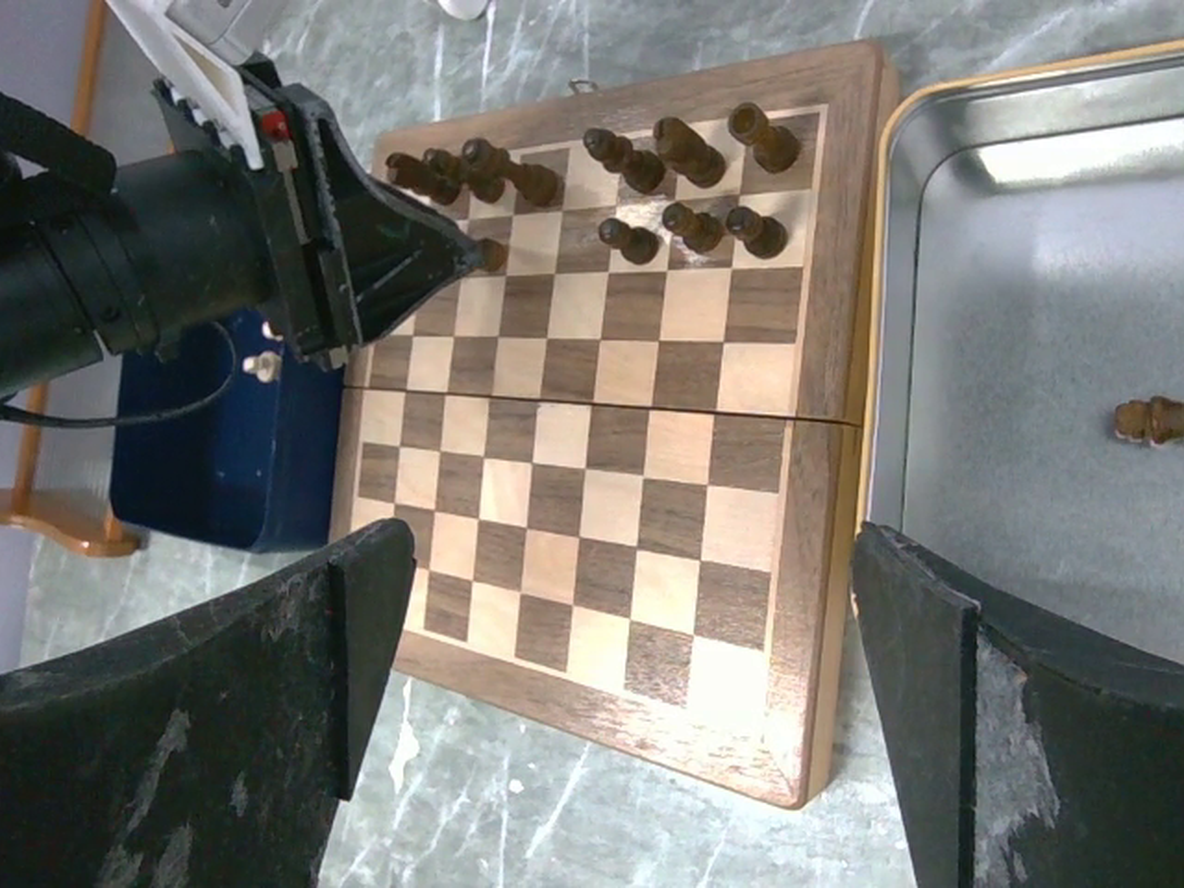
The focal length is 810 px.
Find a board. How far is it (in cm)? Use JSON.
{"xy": [605, 406], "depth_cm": 34.9}
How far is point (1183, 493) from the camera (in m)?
0.25
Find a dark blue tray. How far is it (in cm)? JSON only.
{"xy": [219, 480], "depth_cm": 55.1}
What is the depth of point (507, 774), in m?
0.40
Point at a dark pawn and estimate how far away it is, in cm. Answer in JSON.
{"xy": [628, 239], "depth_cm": 32.9}
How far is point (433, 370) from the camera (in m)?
0.41
